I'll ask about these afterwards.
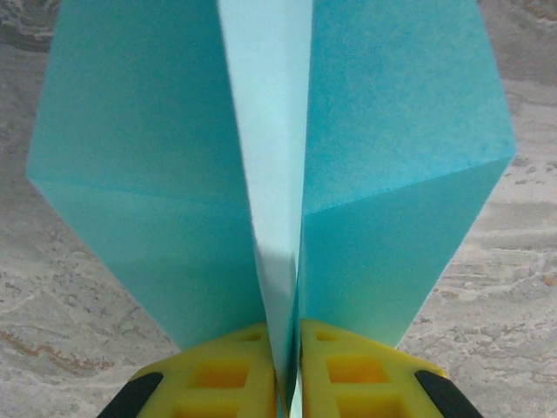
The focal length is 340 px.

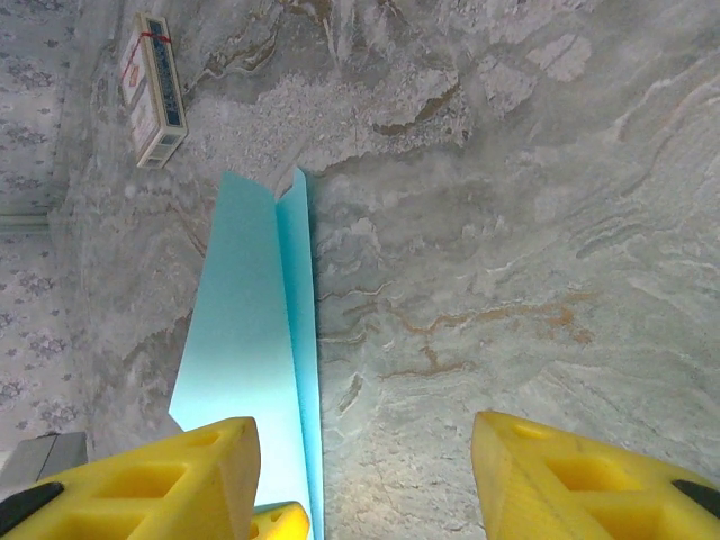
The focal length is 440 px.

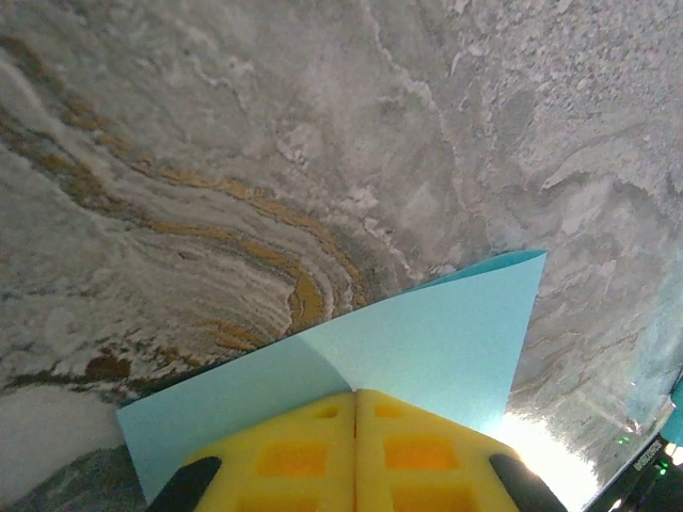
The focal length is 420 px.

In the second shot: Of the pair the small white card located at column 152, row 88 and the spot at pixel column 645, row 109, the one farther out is the small white card located at column 152, row 88.
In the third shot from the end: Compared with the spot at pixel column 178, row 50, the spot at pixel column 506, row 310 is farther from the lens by 3.1 cm.
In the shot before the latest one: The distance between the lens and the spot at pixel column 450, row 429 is 15.7 cm.
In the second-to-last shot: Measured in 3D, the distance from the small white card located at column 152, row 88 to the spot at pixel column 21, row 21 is 35.0 cm.
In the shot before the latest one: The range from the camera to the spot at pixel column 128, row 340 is 45.4 cm.
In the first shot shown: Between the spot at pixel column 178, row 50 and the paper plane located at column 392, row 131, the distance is 5.2 cm.
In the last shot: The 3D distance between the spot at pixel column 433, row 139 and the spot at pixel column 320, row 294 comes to 3.5 cm.
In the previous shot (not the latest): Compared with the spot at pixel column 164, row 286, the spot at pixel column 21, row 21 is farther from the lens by 13.2 cm.
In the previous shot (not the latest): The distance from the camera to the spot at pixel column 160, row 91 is 29.4 cm.
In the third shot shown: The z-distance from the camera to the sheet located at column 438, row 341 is 10.1 cm.
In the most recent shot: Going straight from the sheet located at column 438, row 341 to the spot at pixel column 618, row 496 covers 38.5 cm.
